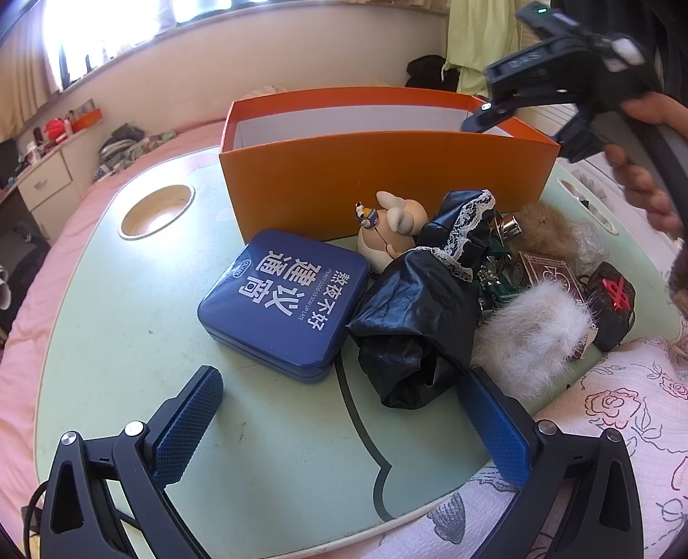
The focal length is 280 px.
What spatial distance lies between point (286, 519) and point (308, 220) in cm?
13.9

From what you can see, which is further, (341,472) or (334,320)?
(334,320)

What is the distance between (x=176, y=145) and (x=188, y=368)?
3.925 ft

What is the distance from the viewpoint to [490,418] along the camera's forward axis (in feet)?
0.230

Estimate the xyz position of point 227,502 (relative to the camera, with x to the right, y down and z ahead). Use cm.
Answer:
(-4.0, 7.6, 6.8)

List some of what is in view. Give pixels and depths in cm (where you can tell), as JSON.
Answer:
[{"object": "card box", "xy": [544, 271]}, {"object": "black lace-trimmed cloth", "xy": [427, 307]}, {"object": "pale green lap table", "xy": [151, 325], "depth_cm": 12.0}, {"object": "blue tin", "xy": [287, 305], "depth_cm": 10.6}, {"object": "orange box", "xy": [377, 180], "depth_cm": 14.2}]

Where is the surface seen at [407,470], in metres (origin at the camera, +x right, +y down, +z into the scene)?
(0.022, 0.064, 0.077)

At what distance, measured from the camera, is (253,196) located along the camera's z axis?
0.429 feet

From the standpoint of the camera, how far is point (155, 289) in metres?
0.138

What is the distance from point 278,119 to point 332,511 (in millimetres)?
254

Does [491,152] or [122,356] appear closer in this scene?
[122,356]

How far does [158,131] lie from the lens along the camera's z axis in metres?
1.004

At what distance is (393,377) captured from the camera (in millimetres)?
84

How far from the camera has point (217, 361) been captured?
10.8cm

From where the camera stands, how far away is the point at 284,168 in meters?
0.123

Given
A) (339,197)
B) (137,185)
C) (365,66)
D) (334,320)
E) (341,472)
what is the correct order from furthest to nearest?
1. (365,66)
2. (137,185)
3. (339,197)
4. (334,320)
5. (341,472)

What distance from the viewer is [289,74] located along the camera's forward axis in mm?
1041

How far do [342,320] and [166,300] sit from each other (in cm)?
10.1
